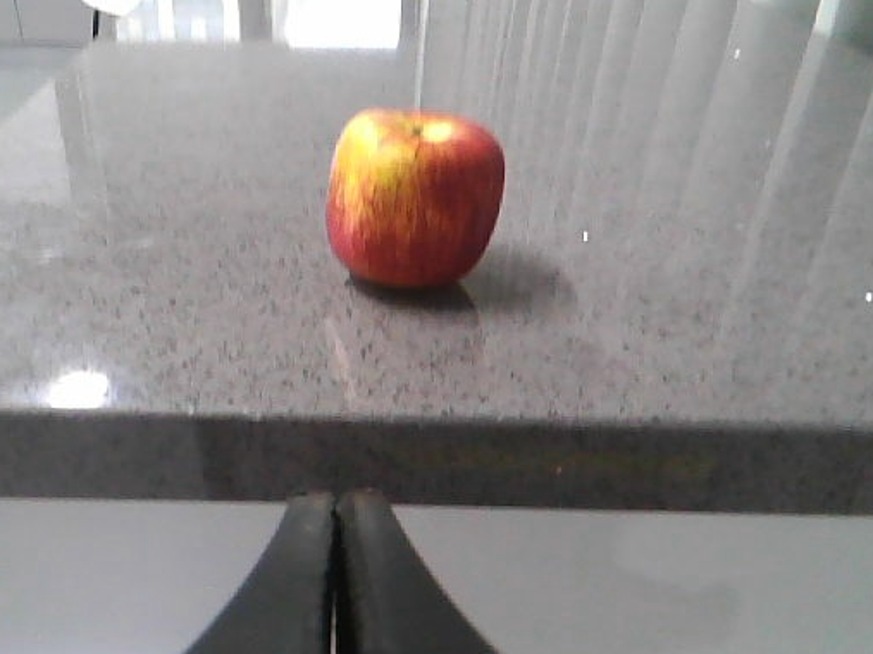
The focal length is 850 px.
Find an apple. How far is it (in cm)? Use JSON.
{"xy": [415, 174], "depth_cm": 31.4}
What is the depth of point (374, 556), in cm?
9.5
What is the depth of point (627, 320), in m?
0.336
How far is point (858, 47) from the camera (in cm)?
75.9
